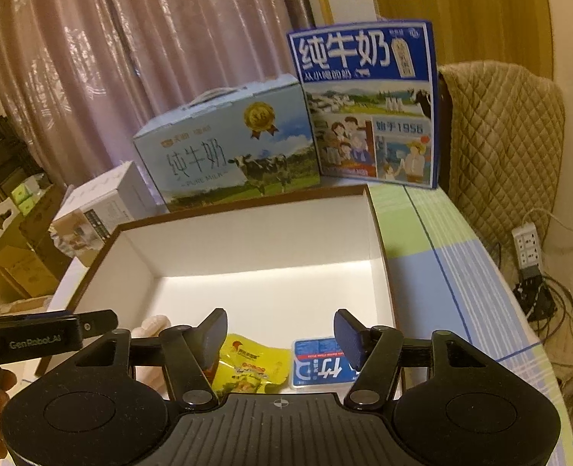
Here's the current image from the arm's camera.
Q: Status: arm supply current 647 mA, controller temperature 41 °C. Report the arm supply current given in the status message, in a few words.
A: 647 mA
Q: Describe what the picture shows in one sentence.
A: A black gripper is positioned in front of a large open white box holding a few items, including a yellow packet and a blue package, with printed milk packaging and curtains behind it.
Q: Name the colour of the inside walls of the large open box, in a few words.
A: White
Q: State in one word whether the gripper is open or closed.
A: Open
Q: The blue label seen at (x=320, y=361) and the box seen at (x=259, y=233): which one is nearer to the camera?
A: the blue label
